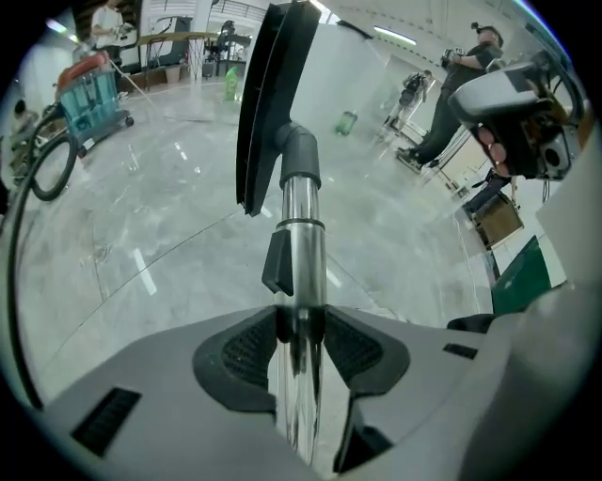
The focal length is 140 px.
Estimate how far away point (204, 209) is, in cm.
24.9
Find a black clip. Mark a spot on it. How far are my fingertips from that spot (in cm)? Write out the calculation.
Where the fingertips would meet: pixel (309, 304), depth ≈ 11.0 cm
Black clip: pixel (280, 264), depth ≈ 9.8 cm
Ahead = object depth − fingertip depth = 9.8 − 11.0 = -1.2 cm
Right of the fingertips ≈ -2.1 cm
Down from the fingertips ≈ -3.5 cm
Straight-line distance = √(ahead² + right² + down²) = √((-1.2)² + (-2.1)² + (-3.5)²) = 4.3 cm
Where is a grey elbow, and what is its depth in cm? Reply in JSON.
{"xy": [299, 161], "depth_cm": 11.2}
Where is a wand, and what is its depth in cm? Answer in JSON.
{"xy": [303, 245], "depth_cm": 10.3}
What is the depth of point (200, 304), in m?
0.172
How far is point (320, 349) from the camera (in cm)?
9.5
